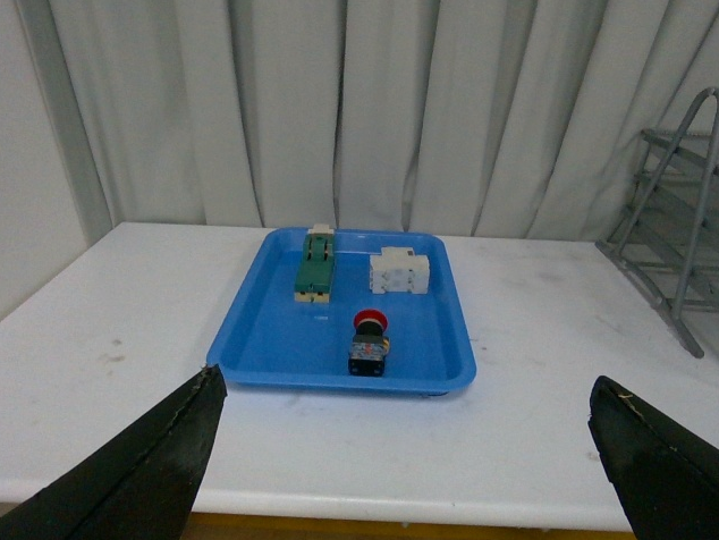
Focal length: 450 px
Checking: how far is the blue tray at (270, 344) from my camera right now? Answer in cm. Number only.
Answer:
50.7
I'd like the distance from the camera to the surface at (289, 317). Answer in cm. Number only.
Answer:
55.2
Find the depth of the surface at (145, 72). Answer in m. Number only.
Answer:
0.617
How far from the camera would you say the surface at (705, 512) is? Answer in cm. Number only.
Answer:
7.0
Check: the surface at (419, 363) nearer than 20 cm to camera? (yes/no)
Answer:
No
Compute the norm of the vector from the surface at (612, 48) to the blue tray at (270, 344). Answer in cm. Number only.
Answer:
56.6
